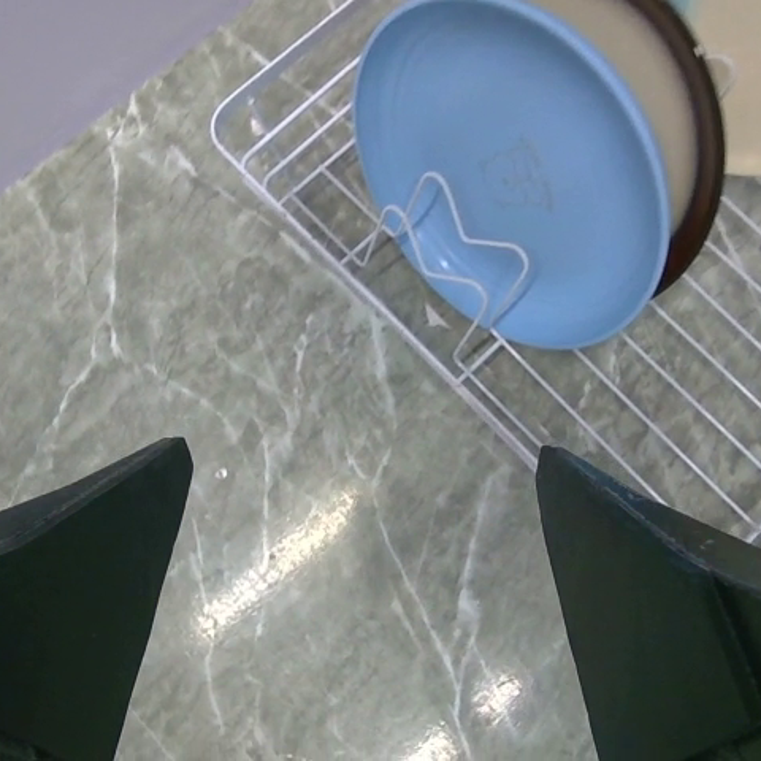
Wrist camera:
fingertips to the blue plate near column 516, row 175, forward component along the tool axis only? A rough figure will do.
0.22m
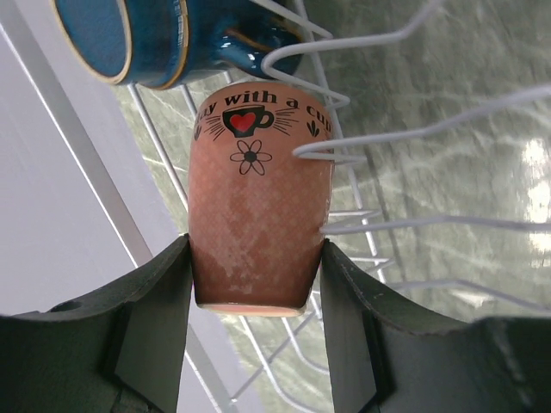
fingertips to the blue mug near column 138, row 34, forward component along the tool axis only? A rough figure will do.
0.04m
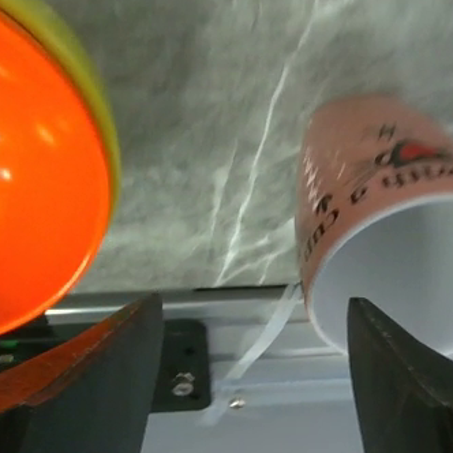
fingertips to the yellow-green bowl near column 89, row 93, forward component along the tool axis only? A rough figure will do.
0.03m
